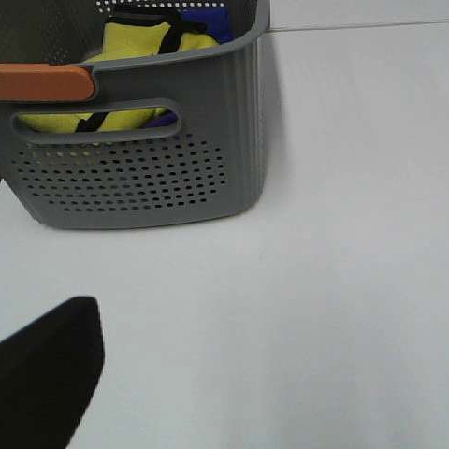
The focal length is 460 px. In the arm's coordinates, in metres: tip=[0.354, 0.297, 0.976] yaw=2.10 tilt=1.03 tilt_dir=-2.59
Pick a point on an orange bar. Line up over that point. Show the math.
Orange bar: at (38, 82)
Going straight down, the gripper lands: below the image
Gap right in the image ≈ -0.149 m
Gap up in the image ≈ 0.188 m
Image right, in the arm's axes = (cos(yaw), sin(yaw)) = (cos(2.10), sin(2.10)) = (-0.505, 0.863)
Image up, in the arm's axes = (-sin(yaw), cos(yaw)) = (-0.863, -0.505)
Move = gap right * image right + gap up * image up = -0.149 * (-0.505, 0.863) + 0.188 * (-0.863, -0.505) = (-0.087, -0.224) m
Target = tip + move = (0.354, 0.297) + (-0.087, -0.224) = (0.267, 0.073) m
Distance to move = sqrt((-0.087)^2 + (-0.224)^2) = 0.240 m
Lined up to begin with (within 0.02 m)? 0.240 >= 0.02, so no
